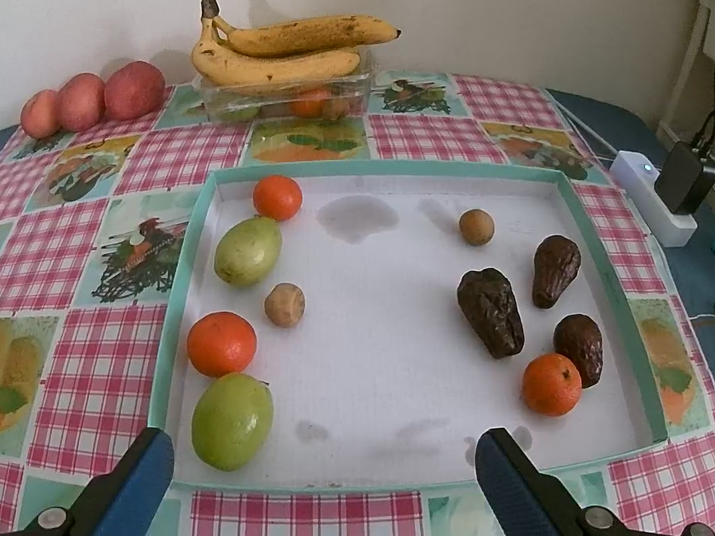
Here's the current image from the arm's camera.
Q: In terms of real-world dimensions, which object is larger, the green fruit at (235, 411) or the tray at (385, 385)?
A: the tray
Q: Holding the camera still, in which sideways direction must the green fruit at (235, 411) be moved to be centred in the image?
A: right
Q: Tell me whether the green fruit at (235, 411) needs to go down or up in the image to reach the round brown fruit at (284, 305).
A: up
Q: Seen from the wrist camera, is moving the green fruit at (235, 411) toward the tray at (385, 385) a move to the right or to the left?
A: right
